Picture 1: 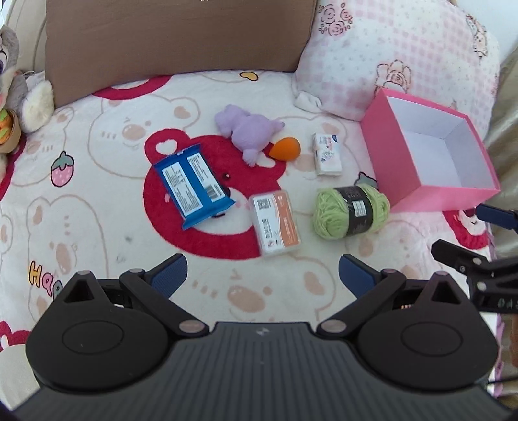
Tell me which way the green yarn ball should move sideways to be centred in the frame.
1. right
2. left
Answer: 2
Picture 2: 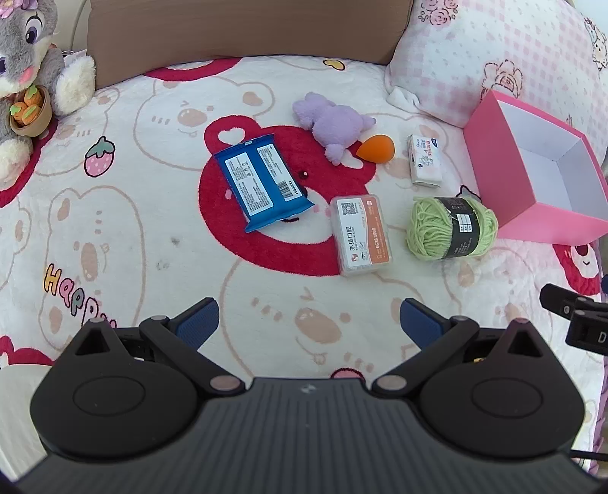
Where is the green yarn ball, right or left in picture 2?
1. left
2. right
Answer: 2
